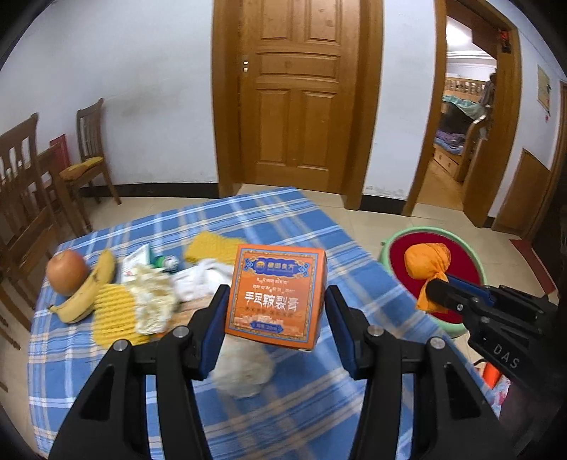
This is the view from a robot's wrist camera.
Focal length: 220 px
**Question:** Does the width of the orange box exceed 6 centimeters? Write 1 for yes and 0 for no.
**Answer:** 0

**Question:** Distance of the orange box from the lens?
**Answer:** The z-distance from the camera to the orange box is 9.5 centimeters.

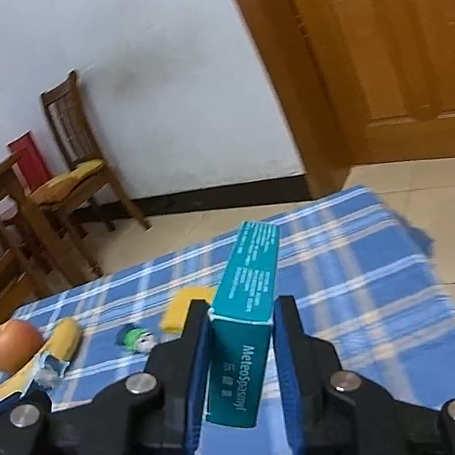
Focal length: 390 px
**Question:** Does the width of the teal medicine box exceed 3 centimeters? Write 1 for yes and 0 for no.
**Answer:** 0

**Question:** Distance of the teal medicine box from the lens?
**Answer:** The z-distance from the camera to the teal medicine box is 11.3 centimeters.

